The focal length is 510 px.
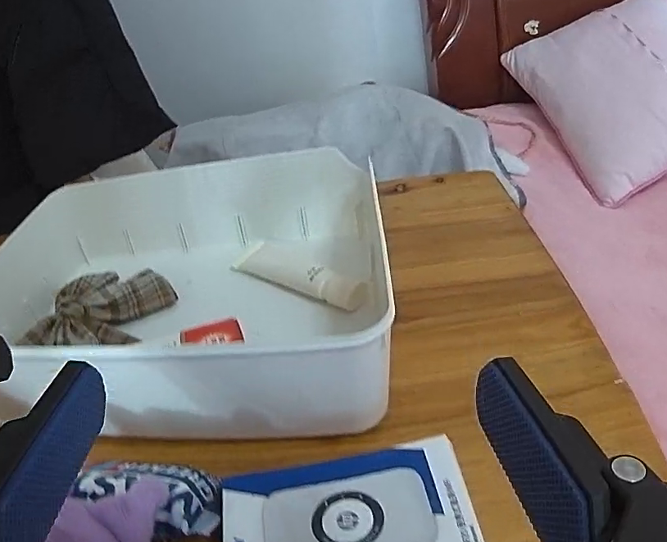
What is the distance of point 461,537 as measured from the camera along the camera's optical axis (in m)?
0.193

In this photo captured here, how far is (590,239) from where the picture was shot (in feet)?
1.905

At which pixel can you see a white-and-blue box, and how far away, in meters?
(352, 528), 0.205 meters

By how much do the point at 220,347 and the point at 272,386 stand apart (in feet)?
0.117

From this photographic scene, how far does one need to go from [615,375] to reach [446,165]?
0.427 metres

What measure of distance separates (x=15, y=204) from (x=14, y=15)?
0.248 meters

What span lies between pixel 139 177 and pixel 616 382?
421 mm

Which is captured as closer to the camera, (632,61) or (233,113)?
(632,61)

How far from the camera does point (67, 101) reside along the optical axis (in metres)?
0.526

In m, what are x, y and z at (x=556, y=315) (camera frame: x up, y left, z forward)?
(-0.034, -0.162, 0.342)

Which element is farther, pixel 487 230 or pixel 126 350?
pixel 487 230

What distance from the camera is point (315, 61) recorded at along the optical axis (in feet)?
3.201

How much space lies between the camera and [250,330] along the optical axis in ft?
1.218

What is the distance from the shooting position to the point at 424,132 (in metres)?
0.669

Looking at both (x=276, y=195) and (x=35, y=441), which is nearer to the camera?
(x=35, y=441)

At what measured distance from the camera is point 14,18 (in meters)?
0.461

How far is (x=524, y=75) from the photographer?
2.656 ft

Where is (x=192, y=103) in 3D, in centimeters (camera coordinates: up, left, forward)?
(35.5, 29.8, 101.2)
